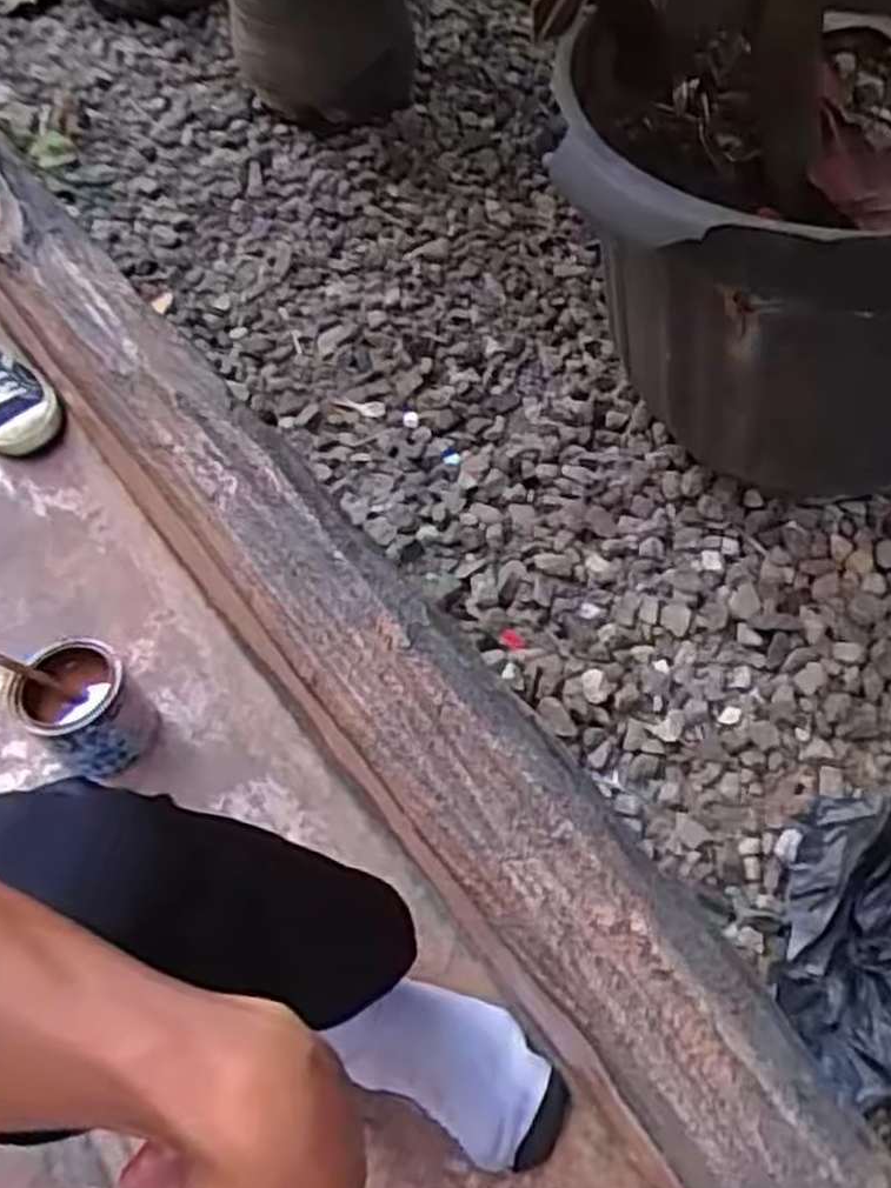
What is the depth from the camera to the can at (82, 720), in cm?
97.4
